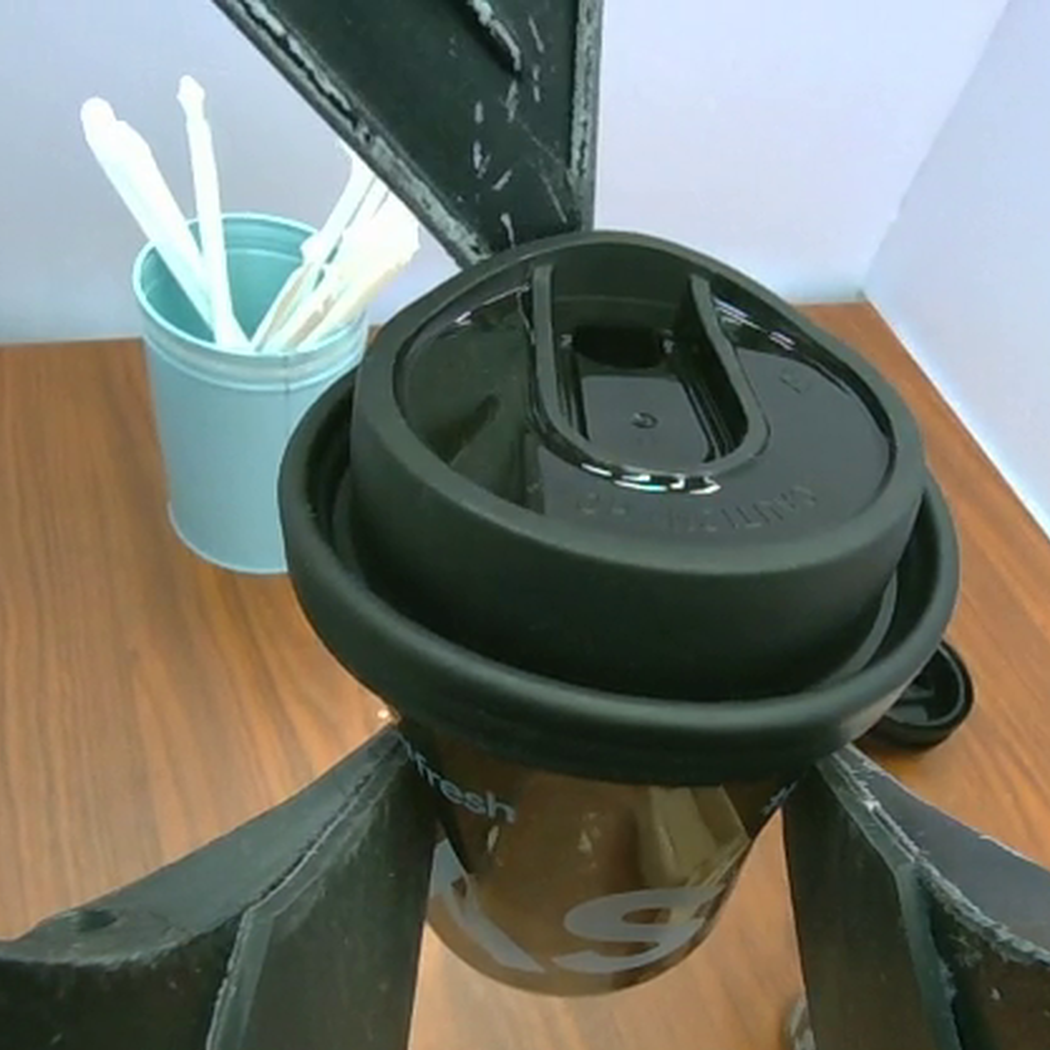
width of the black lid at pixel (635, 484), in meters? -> 0.063
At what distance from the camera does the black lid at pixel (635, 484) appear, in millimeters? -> 108
